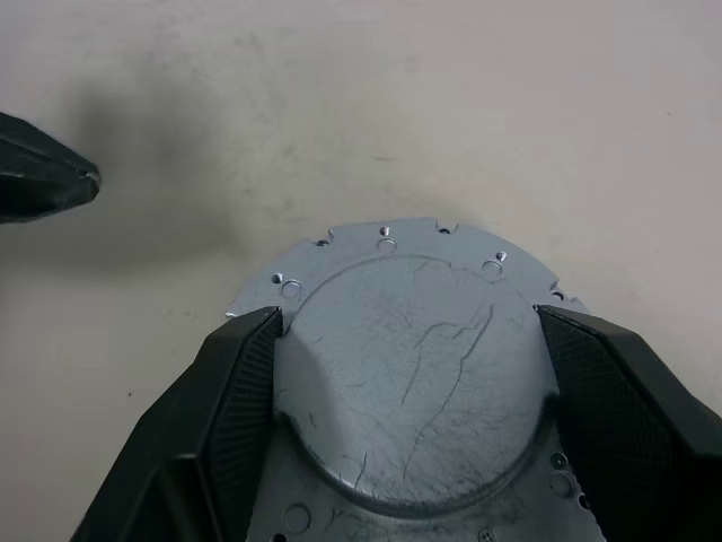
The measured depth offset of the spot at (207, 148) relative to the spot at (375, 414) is 3.3 inches.
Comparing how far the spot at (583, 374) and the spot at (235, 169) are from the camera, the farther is the spot at (235, 169).
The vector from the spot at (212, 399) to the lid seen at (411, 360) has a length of 1.6 inches.
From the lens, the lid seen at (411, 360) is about 3.6 inches away.
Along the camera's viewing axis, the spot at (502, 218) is 6.2 inches out.
